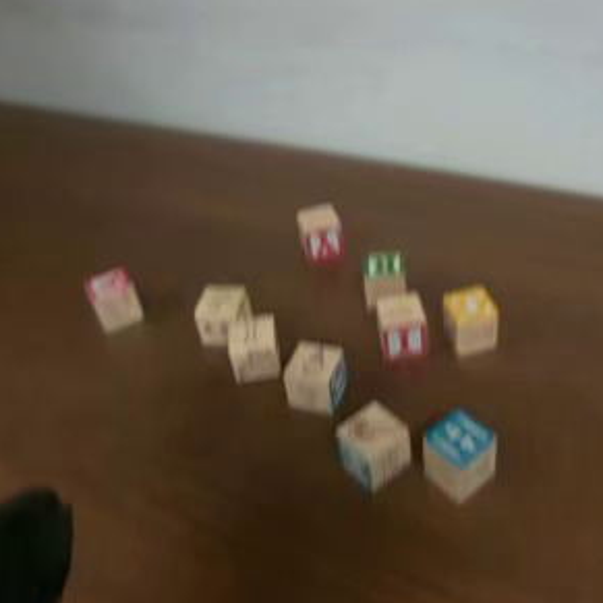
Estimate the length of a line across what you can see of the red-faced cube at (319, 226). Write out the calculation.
Real span ≈ 4.6 cm
Endpoints: (317, 206), (323, 261)
Apparent span = √((323 - 317)² + (261 - 206)²) = 55 px
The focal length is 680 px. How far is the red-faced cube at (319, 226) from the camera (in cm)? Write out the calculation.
Depth = focal length · real span / apparent span = 680 · 4.6 / 55 = 56.9 cm
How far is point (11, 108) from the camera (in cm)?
86.2
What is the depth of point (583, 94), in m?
0.572
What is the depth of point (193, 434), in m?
0.422
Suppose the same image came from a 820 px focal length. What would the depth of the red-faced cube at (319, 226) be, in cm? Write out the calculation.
Depth = focal length · real span / apparent span = 820 · 4.6 / 55 = 68.6 cm
